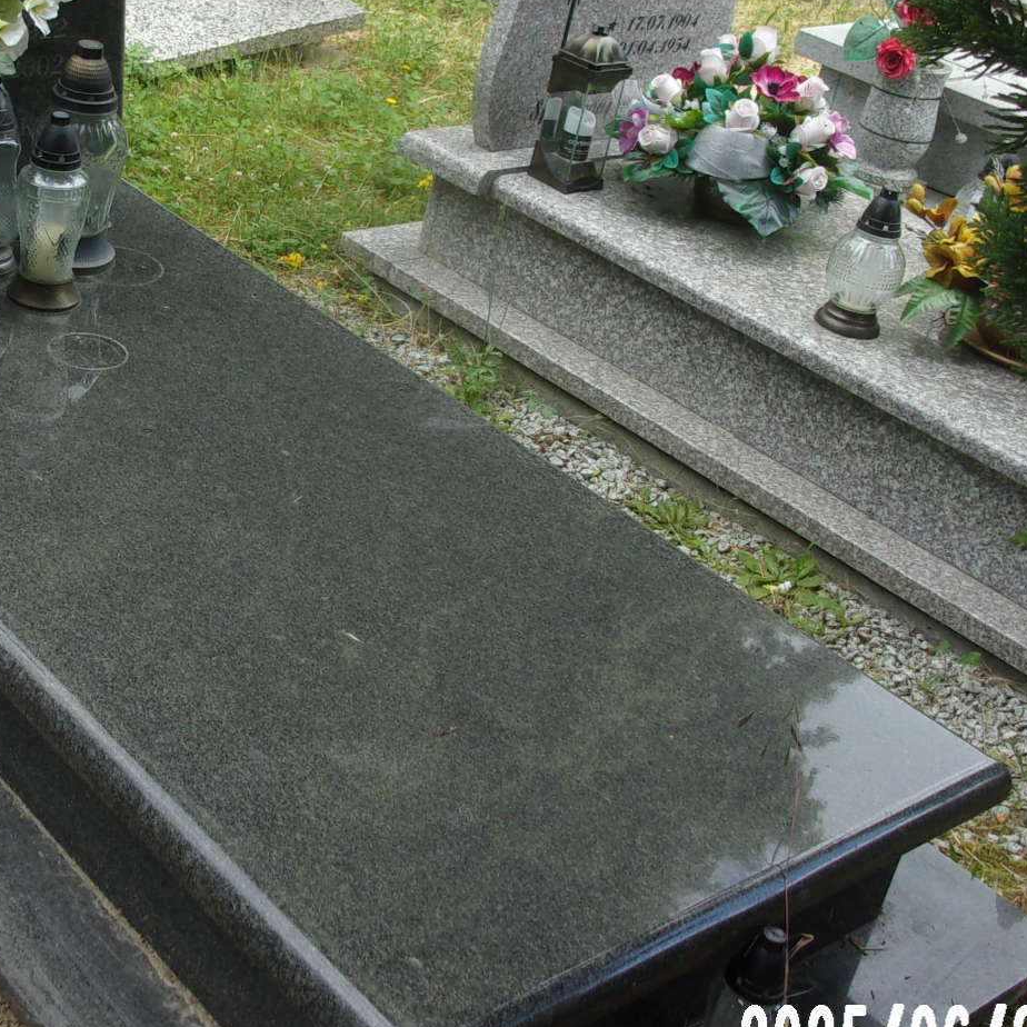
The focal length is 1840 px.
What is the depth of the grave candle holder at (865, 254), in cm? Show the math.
Opposite edges: (896, 190), (835, 334)
Physical size ≈ 24.1 cm
Size in pixels = √((896 − 835)² + (334 − 190)²) = 156 px
Distance = focal length × physical size ÷ size in pixels = 1840 × 24.1 ÷ 156 = 284.3 cm
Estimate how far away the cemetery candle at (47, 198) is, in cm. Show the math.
Opposite edges: (58, 110), (41, 311)
Physical size ≈ 27.1 cm
Size in pixels = √((58 − 41)² + (311 − 110)²) = 202 px
Distance = focal length × physical size ÷ size in pixels = 1840 × 27.1 ÷ 202 = 246.9 cm
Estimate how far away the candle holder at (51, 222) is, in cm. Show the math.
Opposite edges: (58, 110), (44, 311)
Physical size ≈ 27.2 cm
Size in pixels = √((58 − 44)² + (311 − 110)²) = 201 px
Distance = focal length × physical size ÷ size in pixels = 1840 × 27.2 ÷ 201 = 249.0 cm
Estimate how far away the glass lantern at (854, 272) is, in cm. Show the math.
Opposite edges: (885, 187), (848, 337)
Physical size ≈ 23.9 cm
Size in pixels = √((885 − 848)² + (337 − 187)²) = 154 px
Distance = focal length × physical size ÷ size in pixels = 1840 × 23.9 ÷ 154 = 285.6 cm
